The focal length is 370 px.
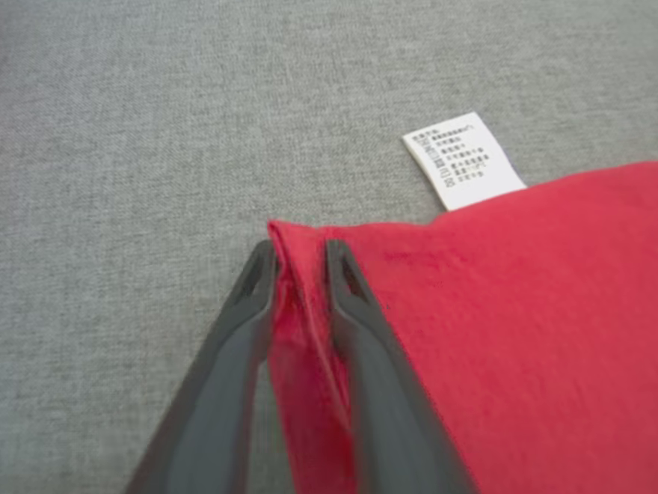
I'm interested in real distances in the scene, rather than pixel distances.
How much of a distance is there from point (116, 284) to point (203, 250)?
2.5 centimetres

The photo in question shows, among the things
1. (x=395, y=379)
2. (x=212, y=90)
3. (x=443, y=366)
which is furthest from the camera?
(x=212, y=90)

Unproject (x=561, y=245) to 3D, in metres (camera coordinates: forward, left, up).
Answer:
(0.106, -0.063, 0.001)

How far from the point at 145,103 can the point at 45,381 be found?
8.8 centimetres

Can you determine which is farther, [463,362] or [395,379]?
[463,362]

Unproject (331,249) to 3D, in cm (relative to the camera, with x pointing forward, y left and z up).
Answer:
(9.4, -0.1, -0.1)

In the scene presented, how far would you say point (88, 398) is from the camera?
8.7 centimetres

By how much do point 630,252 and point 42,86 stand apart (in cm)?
19.1

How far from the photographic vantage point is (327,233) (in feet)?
0.338

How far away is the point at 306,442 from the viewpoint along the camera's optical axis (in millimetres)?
88

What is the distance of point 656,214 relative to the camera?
110 millimetres

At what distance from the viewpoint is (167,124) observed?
11.2 cm

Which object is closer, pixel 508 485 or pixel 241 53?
pixel 508 485

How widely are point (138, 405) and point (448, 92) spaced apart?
0.422 ft

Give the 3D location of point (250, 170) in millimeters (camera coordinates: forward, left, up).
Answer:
(108, 24, 23)

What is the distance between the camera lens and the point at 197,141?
4.34 inches

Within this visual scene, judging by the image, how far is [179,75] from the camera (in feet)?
0.387

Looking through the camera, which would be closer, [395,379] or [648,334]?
[395,379]

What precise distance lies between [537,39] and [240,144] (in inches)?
4.33

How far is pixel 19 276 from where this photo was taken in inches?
3.70

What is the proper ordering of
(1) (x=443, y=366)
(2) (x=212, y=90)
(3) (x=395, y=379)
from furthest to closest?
(2) (x=212, y=90), (1) (x=443, y=366), (3) (x=395, y=379)

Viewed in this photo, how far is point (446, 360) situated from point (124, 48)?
14.5 cm

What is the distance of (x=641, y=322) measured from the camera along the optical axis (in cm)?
10.0
